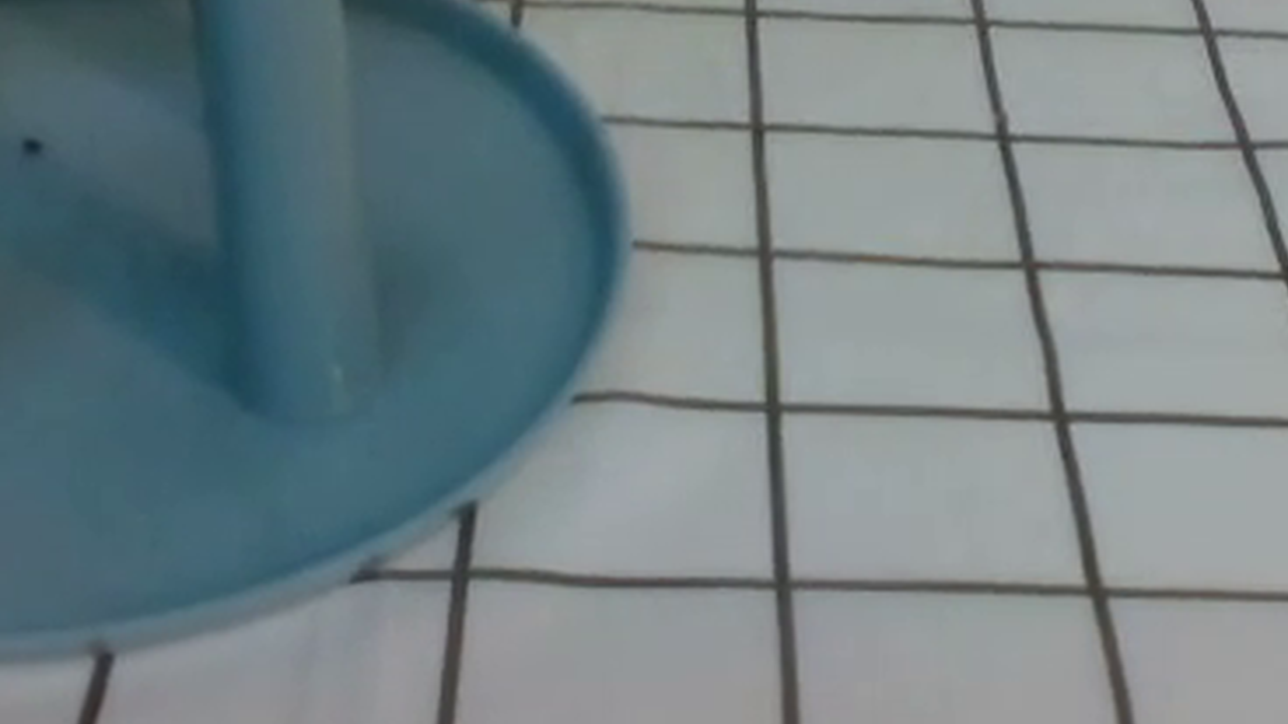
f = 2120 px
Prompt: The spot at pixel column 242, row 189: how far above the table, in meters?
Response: 0.045 metres

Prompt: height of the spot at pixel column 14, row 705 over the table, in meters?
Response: 0.000 metres

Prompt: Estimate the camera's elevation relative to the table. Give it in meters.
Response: 0.242 metres

